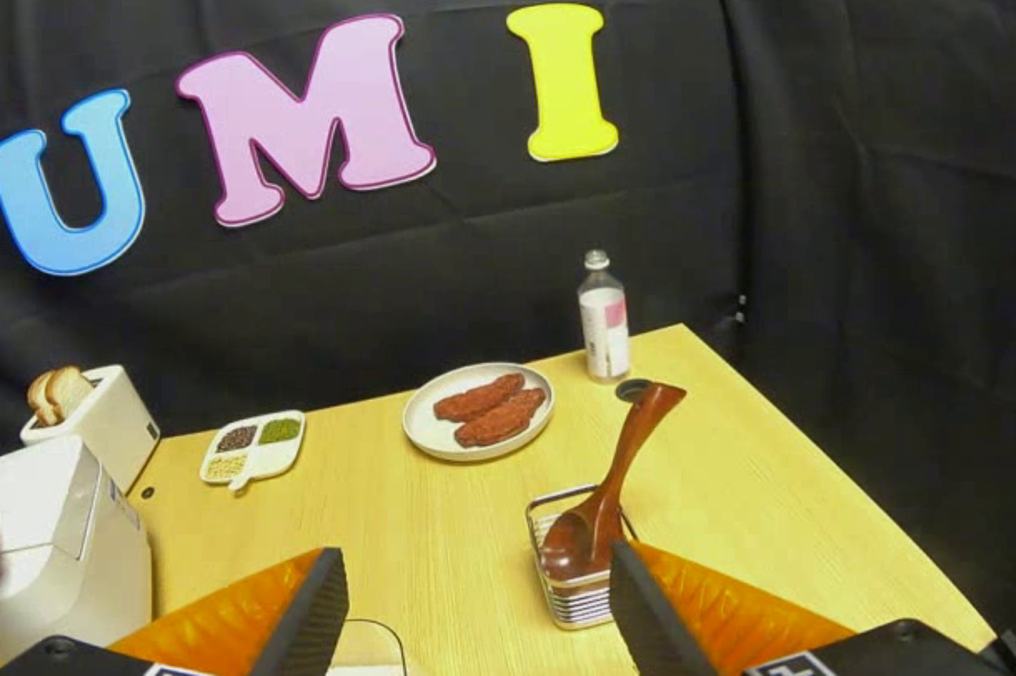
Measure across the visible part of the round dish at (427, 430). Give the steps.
True span ≈ 19.8 cm
Opposite edges: (403, 412), (552, 412)
Span in pixels = 552 − 403 = 149 px
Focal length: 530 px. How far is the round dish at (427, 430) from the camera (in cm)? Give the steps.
Distance from the camera = focal length × true span / span in pixels = 530 × 19.8 / 149 = 70.4 cm
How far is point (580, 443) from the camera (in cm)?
59.1
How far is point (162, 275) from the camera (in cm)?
75.6
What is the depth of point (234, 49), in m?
0.65
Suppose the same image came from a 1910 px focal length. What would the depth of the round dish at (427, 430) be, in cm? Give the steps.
Distance from the camera = focal length × true span / span in pixels = 1910 × 19.8 / 149 = 253.8 cm
